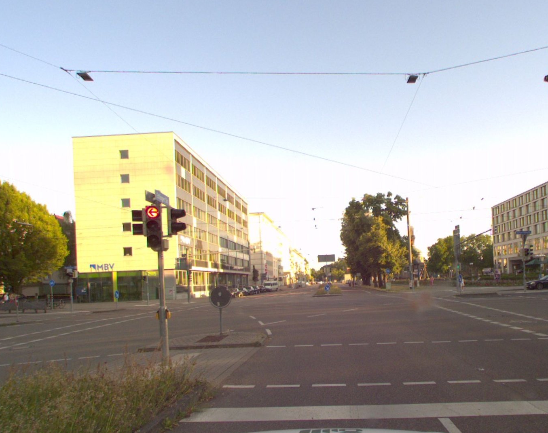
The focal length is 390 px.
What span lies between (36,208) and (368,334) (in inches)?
2182

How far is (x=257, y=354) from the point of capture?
8605mm

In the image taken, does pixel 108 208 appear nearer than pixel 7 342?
No

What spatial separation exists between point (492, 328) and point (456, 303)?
9.29m

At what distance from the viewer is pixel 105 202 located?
5817 cm

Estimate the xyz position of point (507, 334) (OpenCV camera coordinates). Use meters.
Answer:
(6.44, 3.14, 9.70)

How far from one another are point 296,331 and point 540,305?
12806mm

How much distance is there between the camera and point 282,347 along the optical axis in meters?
9.34

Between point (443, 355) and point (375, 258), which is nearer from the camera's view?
point (443, 355)

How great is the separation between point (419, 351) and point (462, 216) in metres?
19.4

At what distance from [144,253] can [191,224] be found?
9.40 metres

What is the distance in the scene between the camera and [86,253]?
57.5 meters

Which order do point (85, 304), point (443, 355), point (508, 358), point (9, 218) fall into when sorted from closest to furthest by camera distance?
point (508, 358) < point (443, 355) < point (85, 304) < point (9, 218)

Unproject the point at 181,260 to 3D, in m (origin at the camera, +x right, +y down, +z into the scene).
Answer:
(-10.59, 5.26, 48.08)

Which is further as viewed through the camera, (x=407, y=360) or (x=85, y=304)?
(x=85, y=304)

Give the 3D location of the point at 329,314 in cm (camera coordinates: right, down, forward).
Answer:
(263, 445, 1757)

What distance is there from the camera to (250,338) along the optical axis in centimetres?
1043

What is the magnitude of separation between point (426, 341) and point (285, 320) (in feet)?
24.6

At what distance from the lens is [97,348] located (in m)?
11.6

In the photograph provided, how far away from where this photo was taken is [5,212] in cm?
5150

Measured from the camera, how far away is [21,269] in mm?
49350

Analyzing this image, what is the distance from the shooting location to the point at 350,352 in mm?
8102

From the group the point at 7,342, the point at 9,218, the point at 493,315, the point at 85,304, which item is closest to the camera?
the point at 493,315
